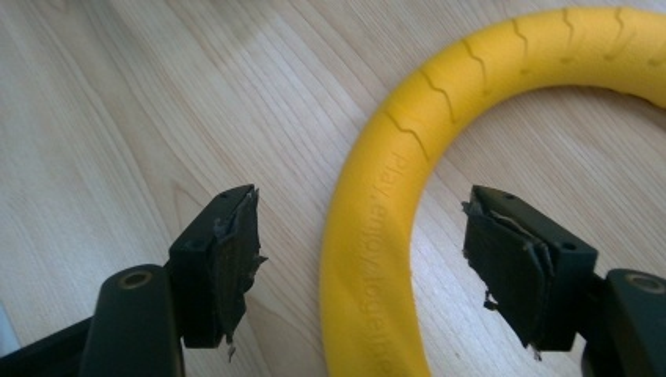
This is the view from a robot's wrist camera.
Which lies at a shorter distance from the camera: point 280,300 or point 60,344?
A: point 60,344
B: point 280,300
A: point 60,344
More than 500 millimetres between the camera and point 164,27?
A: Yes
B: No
B: No
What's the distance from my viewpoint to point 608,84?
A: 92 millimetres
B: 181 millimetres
B: 181 millimetres
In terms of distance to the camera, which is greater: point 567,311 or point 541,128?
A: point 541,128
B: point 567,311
A: point 541,128
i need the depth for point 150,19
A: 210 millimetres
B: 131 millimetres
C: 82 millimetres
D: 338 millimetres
A: 210 millimetres
